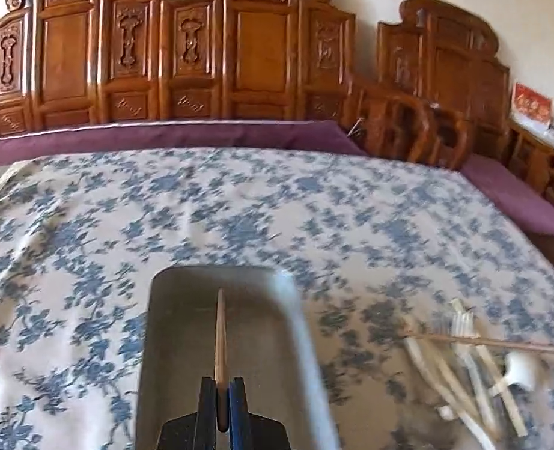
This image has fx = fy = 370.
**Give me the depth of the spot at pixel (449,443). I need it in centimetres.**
25.1

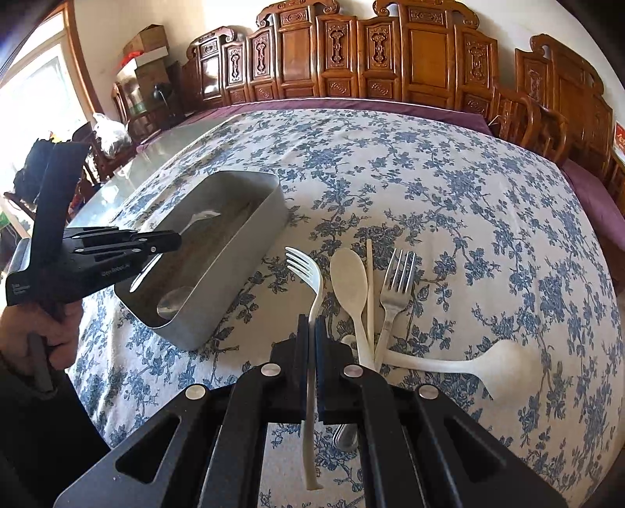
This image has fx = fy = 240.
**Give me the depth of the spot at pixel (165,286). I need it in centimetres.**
25.5

